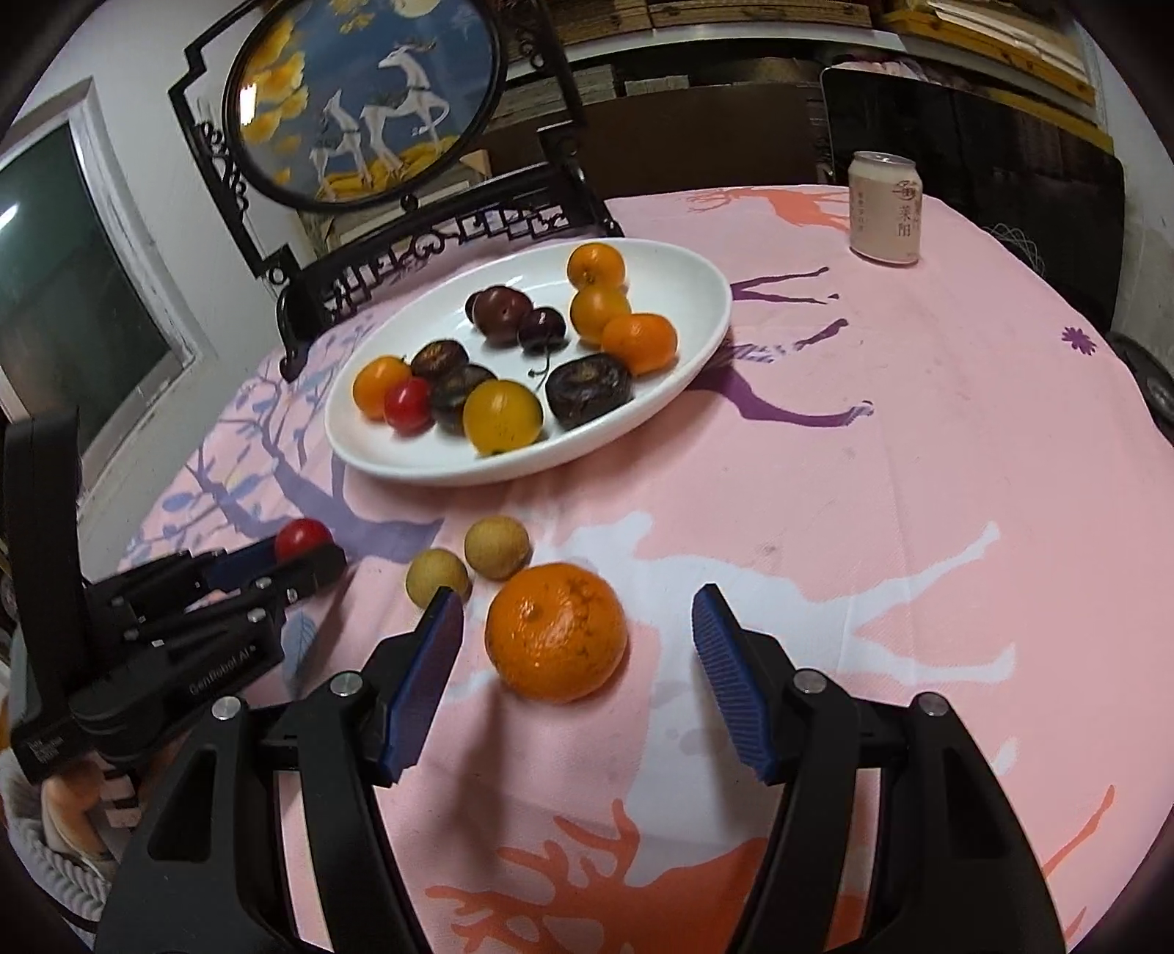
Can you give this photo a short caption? Two grippers work at a table set with assorted fruit and a drink can.
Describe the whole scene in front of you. I see a table covered with a pink cloth printed with deer and branches, with a white plate of mixed fruit on it. An orange citrus fruit and two small tan round fruits sit near my open jaws, while another gripper on the left holds a small red fruit. Farther back are a decorative framed picture of two white deer and a pale drink can.
Tell me the width of the large orange at <558, 631> in the real world. about 0.044 m
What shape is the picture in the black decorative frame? Round or oval
i need the depth for the pale drink can at <885, 208> about 0.239 m
